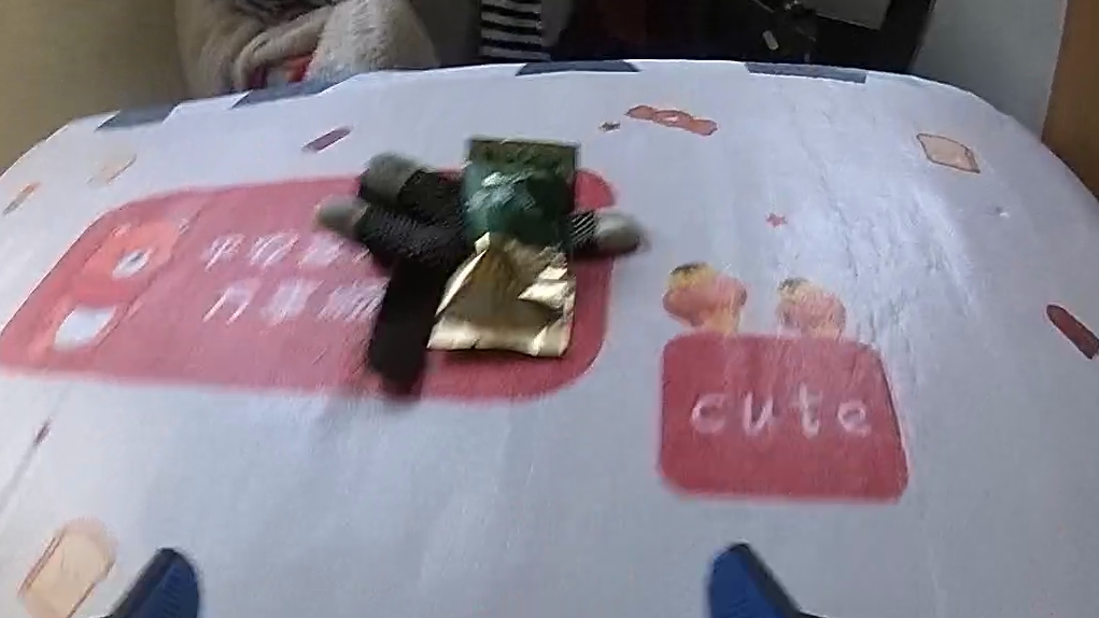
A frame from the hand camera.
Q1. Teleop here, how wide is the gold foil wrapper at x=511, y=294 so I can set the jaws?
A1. 55 mm

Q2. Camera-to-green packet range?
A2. 288 mm

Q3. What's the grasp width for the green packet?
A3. 51 mm

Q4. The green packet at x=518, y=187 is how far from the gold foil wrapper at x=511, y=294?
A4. 51 mm

